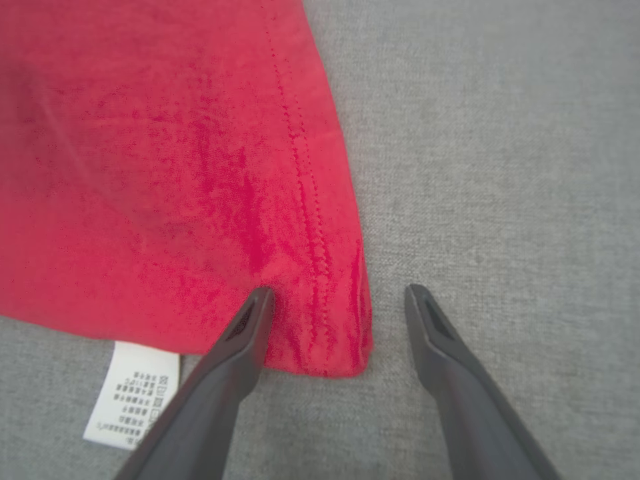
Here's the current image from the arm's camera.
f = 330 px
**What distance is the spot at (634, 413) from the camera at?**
Around 73 mm

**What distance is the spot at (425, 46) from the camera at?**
Around 126 mm

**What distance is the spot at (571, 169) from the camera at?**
Around 97 mm

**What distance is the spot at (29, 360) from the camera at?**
Around 115 mm

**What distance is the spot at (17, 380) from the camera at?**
Around 114 mm

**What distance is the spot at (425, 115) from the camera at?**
Around 114 mm

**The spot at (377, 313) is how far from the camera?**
Around 94 mm

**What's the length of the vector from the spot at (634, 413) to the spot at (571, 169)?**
Around 68 mm

